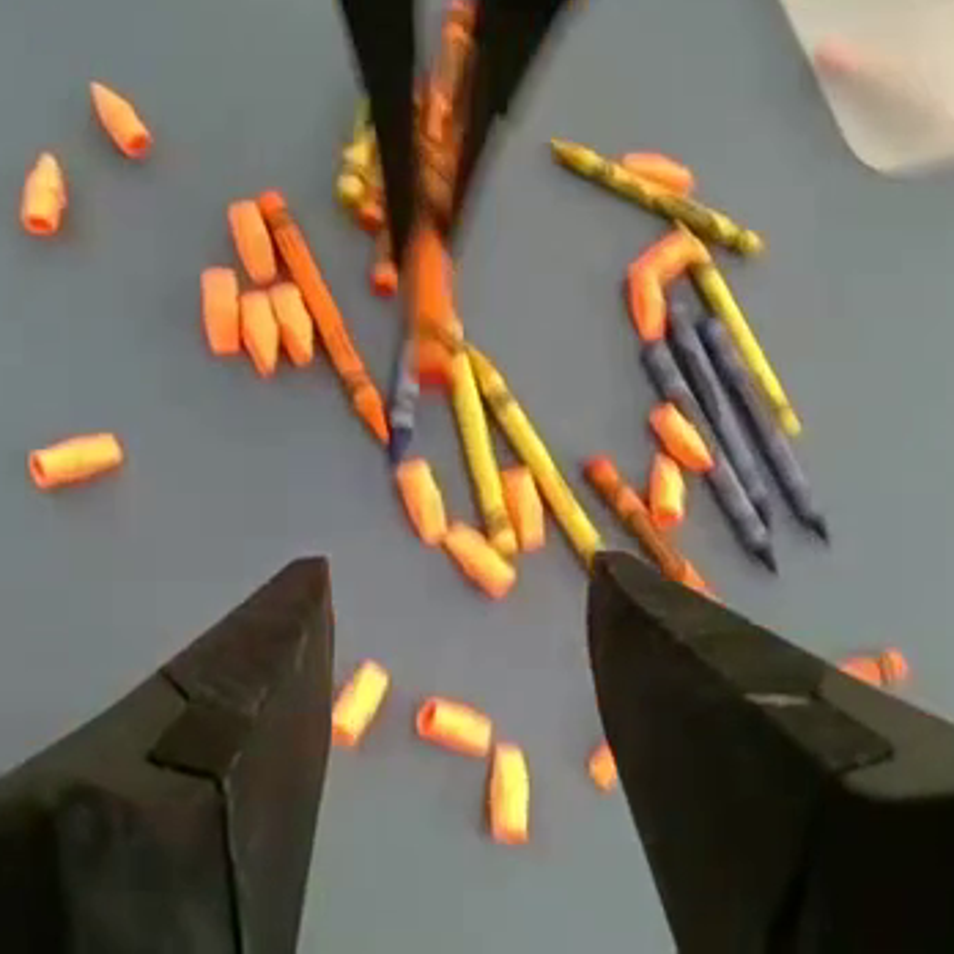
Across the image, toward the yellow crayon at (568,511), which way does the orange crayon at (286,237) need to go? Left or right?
right
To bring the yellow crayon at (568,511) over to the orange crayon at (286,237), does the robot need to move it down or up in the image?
up
